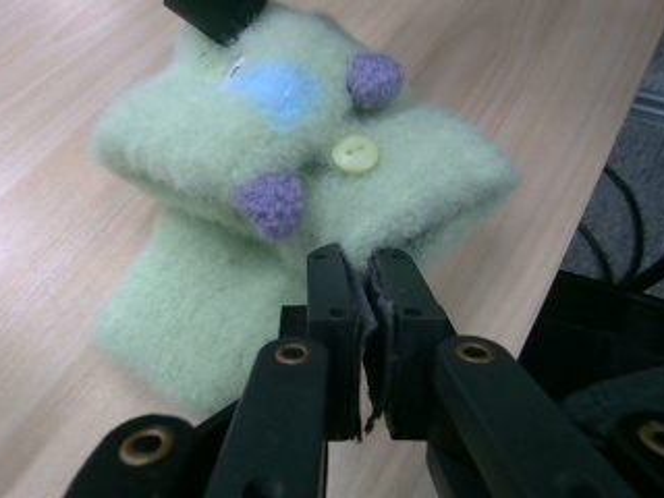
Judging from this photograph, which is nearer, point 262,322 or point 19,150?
point 262,322

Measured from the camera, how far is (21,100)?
20.3 cm

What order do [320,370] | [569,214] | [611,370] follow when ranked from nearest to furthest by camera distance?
[320,370] → [569,214] → [611,370]

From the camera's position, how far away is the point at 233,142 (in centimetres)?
10.9

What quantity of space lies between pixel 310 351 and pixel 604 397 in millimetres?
170

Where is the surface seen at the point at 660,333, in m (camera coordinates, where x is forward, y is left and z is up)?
(0.261, -0.189, -0.048)

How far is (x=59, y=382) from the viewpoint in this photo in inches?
5.19

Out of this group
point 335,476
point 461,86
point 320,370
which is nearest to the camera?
point 320,370

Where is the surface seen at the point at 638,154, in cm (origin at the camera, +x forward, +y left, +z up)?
(88.1, -59.1, 18.3)

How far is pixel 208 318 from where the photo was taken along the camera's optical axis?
12.8cm

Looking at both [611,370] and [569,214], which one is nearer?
[569,214]

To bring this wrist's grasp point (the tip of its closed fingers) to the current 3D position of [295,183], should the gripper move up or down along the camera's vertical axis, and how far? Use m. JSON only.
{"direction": "up", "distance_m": 0.023}

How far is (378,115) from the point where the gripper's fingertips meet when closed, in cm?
4.2

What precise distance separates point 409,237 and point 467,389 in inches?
1.73

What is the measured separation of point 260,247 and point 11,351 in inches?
3.38

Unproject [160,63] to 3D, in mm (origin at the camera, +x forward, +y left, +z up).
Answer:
(205, 79, 86)

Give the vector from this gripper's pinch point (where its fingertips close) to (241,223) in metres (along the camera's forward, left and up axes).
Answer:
(0.001, 0.030, 0.014)

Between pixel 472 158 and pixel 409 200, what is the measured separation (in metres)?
0.019

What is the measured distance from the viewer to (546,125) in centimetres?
16.0

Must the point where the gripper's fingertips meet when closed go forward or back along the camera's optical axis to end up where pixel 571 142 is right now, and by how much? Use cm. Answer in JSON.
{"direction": "forward", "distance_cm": 4.2}

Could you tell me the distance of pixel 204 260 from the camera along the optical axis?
0.144 metres

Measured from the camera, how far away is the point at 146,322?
0.451 feet

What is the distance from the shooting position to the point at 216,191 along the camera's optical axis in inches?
4.27

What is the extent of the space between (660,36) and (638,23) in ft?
0.034

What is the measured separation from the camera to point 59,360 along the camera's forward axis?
0.136 m

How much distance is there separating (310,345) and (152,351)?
0.082 metres
